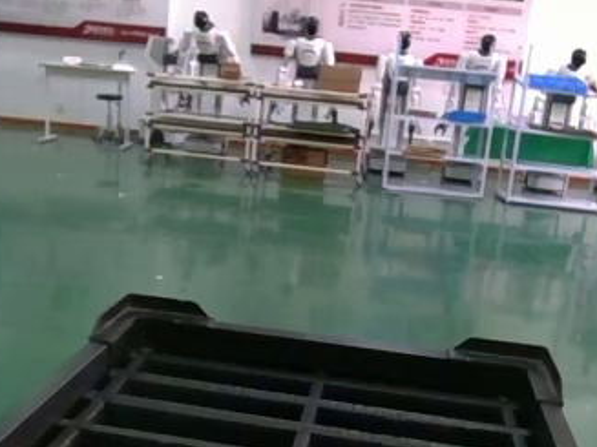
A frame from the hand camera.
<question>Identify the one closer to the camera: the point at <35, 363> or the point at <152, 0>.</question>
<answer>point at <35, 363></answer>
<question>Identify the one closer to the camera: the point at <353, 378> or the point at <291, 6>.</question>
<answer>point at <353, 378></answer>
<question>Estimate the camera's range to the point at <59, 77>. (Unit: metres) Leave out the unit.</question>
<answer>6.85</answer>
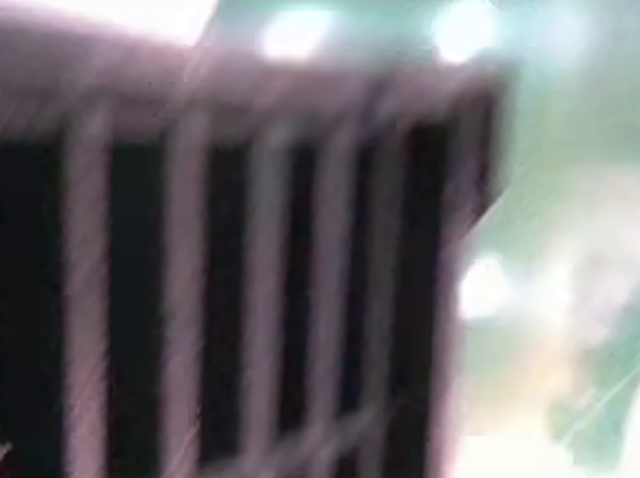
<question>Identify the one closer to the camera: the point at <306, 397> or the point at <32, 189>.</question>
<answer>point at <32, 189></answer>
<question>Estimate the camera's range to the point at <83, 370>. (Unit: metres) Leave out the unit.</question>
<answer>0.27</answer>
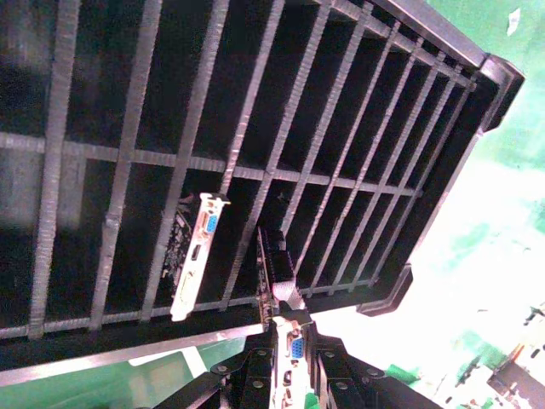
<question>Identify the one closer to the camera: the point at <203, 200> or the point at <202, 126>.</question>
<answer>point at <203, 200></answer>
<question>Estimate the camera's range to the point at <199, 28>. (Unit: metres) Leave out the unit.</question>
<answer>0.22</answer>
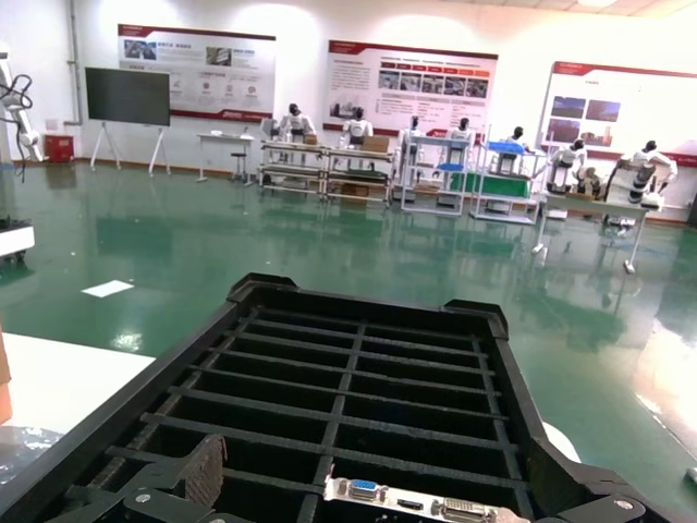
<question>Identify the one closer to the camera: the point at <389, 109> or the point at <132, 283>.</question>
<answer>point at <132, 283></answer>
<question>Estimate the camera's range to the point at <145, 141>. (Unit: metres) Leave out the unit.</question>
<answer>6.77</answer>
